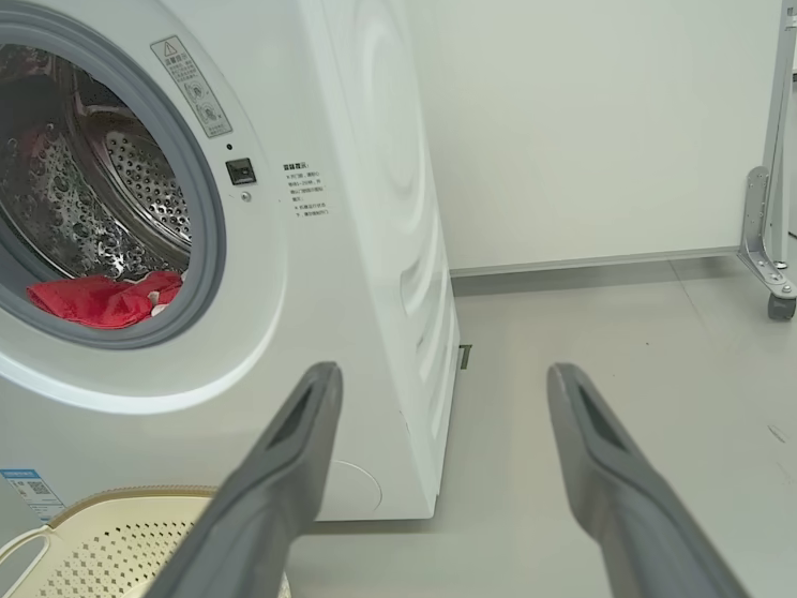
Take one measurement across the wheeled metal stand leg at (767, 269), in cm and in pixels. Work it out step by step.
Physical size ≈ 24.4 cm
Edges: (746, 185), (781, 320)
Size in pixels = √((781 − 746)² + (320 − 185)²) = 139 px
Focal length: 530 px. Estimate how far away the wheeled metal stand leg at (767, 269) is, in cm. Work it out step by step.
Distance from the camera = focal length × physical size / size in pixels = 530 × 24.4 / 139 = 93.0 cm
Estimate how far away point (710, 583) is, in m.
0.062
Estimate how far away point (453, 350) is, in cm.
86.1
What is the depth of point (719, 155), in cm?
88.0
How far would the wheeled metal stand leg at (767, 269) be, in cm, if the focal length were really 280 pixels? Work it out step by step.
Distance from the camera = focal length × physical size / size in pixels = 280 × 24.4 / 139 = 49.2 cm
